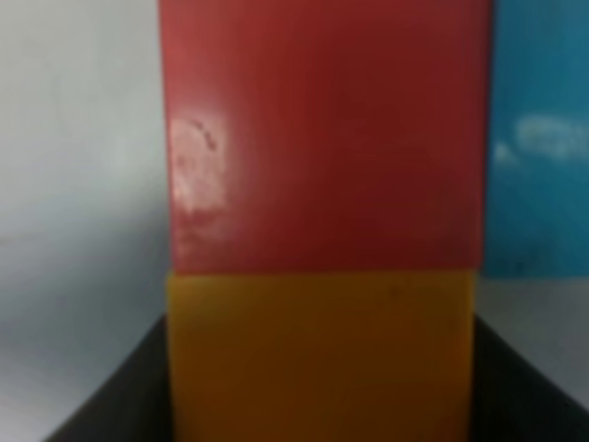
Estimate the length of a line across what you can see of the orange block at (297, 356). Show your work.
True size ≈ 4.2 cm
Endpoints: (168, 356), (471, 356)
Apparent size = 471 - 168 = 303 px
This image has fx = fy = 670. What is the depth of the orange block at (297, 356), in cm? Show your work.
Distance = focal length × true size / apparent size = 670 × 4.2 / 303 = 9.3 cm
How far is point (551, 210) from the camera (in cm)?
9.7
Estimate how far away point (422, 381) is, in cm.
9.5
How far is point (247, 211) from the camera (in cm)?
9.2
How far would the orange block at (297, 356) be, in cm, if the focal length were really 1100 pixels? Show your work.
Distance = focal length × true size / apparent size = 1100 × 4.2 / 303 = 15.2 cm
